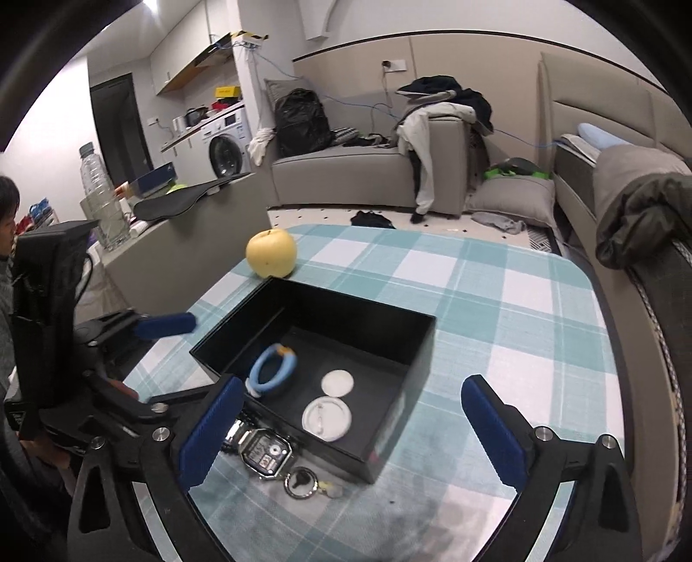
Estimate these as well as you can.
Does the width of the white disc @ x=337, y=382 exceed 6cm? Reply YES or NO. NO
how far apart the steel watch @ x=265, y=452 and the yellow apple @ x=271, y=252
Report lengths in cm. 25.6
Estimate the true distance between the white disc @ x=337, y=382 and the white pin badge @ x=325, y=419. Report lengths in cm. 3.9
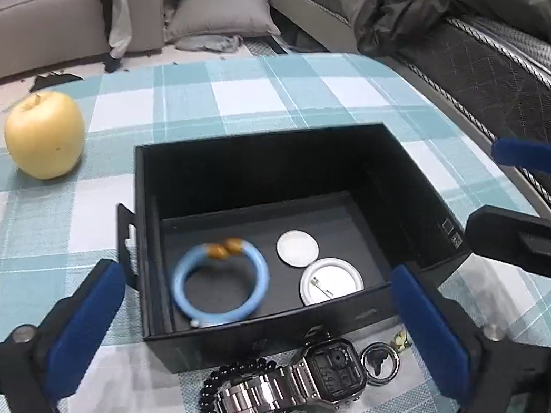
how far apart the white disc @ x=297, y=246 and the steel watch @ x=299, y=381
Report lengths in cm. 9.9
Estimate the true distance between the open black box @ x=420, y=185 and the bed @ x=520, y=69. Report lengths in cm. 53.1
